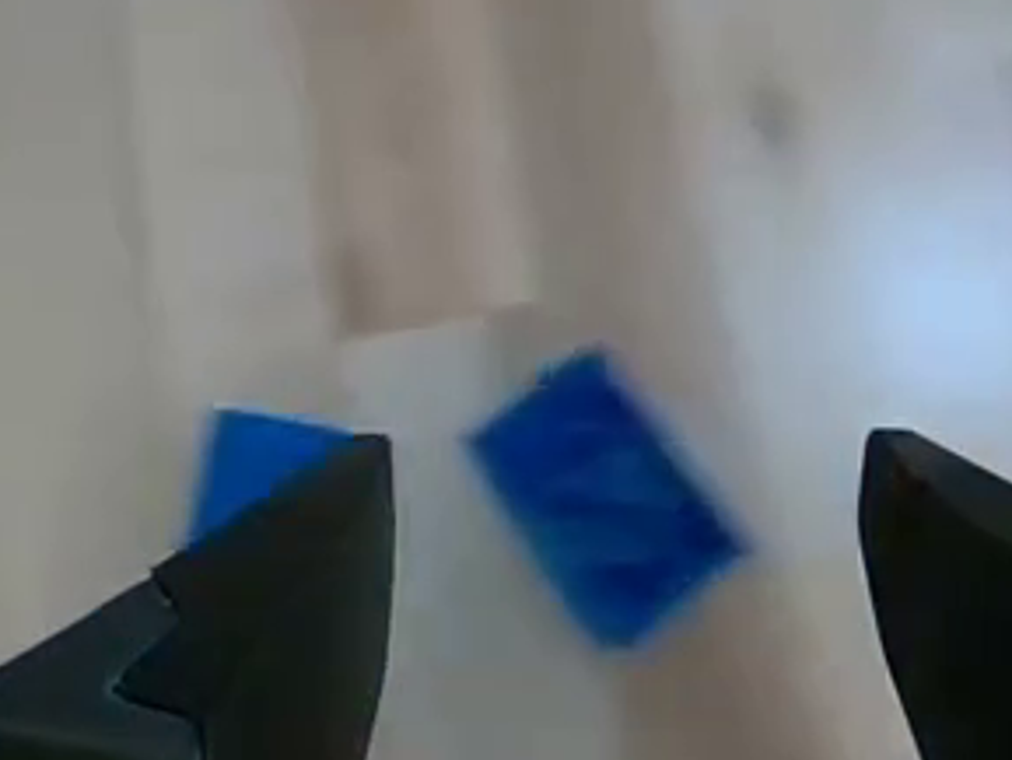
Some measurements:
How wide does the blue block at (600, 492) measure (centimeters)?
About 3.2 cm across.

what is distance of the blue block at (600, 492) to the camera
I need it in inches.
Maybe 8.3 in.

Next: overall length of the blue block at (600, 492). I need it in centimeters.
4.9 cm.

